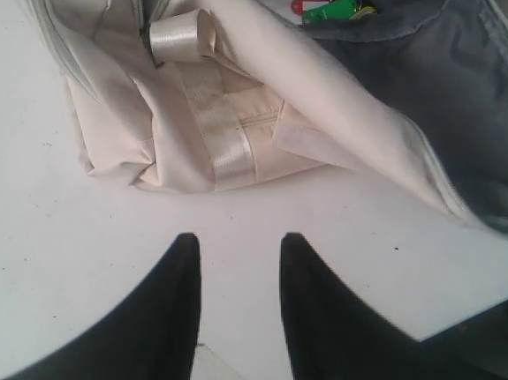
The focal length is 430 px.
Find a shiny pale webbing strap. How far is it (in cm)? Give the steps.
Position in the image: (181, 40)
Edges: (176, 16), (228, 189)
Size in the image = sqrt((228 - 176)**2 + (189 - 16)**2) = 181 px
Real size ~ 15.2 cm
Distance = focal length * real size / size in the image = 430 * 15.2 / 181 = 36.1 cm
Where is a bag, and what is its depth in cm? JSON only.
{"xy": [201, 95], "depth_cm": 38.7}
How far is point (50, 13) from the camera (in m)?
0.321
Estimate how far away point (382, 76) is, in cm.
39.7
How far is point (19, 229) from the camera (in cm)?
39.3
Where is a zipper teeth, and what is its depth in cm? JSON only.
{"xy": [62, 54], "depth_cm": 31.6}
